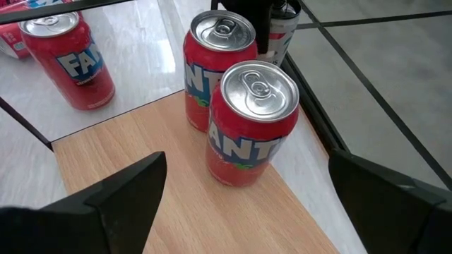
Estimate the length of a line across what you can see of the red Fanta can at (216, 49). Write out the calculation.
Actual size ≈ 9.3 cm
Edges: (185, 96), (240, 15)
Size in pixels = √((240 - 185)² + (96 - 15)²) = 98 px
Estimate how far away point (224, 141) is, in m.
0.172
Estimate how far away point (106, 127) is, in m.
0.271
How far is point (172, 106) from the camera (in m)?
0.298
